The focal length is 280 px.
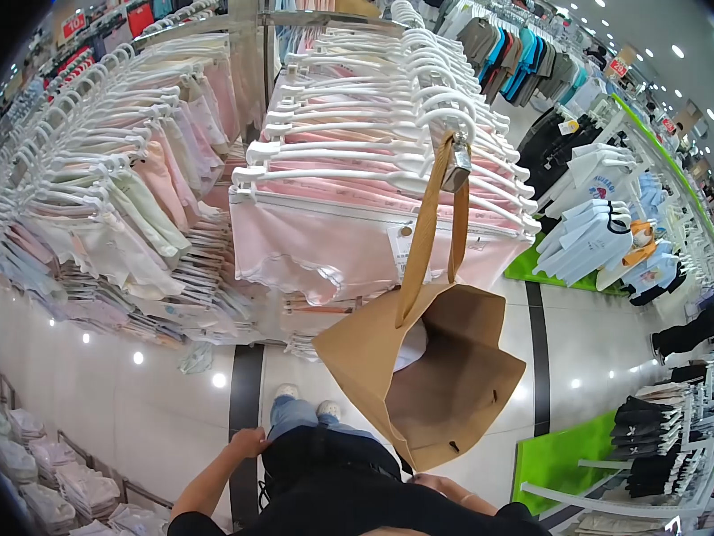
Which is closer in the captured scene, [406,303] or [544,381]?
[406,303]

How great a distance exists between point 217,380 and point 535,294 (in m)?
3.018

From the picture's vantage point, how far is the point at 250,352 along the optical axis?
47.51 inches

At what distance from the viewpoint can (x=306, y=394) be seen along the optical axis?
42.28 inches

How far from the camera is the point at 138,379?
2112mm

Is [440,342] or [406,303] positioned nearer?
[406,303]

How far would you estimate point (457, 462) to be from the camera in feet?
4.153

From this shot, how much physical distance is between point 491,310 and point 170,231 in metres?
0.371

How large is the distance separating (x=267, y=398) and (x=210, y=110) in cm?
116.1

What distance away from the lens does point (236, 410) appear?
41.09 inches

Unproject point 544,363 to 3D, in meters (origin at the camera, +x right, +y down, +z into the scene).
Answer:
(1.138, 0.582, 1.319)

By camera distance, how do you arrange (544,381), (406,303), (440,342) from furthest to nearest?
(544,381) → (440,342) → (406,303)

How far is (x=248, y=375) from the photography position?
1.133 metres

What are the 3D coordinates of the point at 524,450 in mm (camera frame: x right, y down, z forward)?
(908, 1001, 1051)

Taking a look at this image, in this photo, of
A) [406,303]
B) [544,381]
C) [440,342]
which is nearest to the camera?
[406,303]

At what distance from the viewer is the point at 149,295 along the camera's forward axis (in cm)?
35.0

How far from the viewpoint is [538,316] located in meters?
1.451

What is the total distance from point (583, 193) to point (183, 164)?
4.860 ft

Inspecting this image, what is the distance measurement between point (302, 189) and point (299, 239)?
5.6 centimetres

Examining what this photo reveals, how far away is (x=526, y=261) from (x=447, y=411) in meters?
1.531

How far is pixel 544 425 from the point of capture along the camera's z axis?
3.726 feet

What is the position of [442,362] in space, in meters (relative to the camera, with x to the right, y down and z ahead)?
(0.124, 0.137, 0.369)
